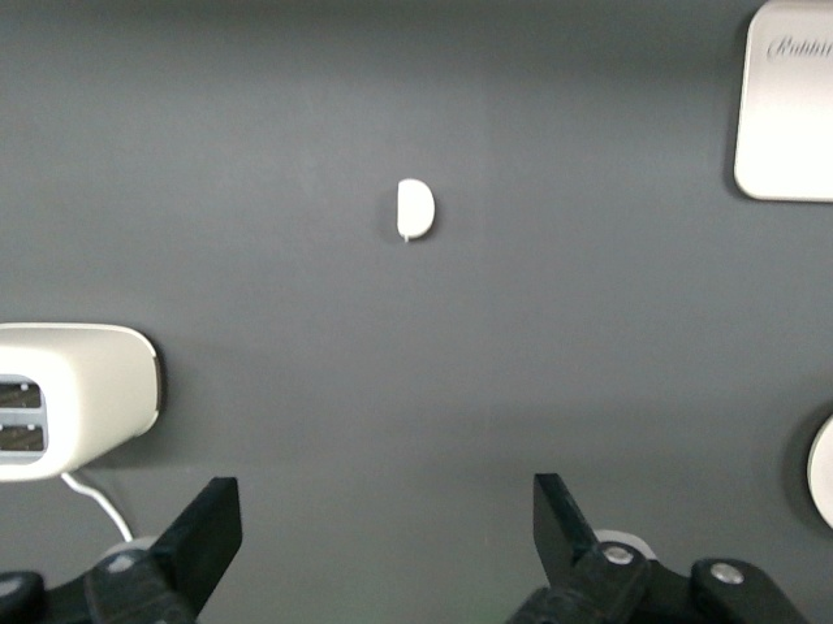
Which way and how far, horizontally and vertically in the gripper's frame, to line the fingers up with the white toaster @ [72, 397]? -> Left 321 millimeters; down 41 millimeters.
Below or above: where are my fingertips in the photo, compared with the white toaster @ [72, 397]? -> Below.
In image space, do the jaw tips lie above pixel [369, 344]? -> No.
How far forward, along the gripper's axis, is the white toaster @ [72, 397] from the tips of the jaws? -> About 307 millimeters.
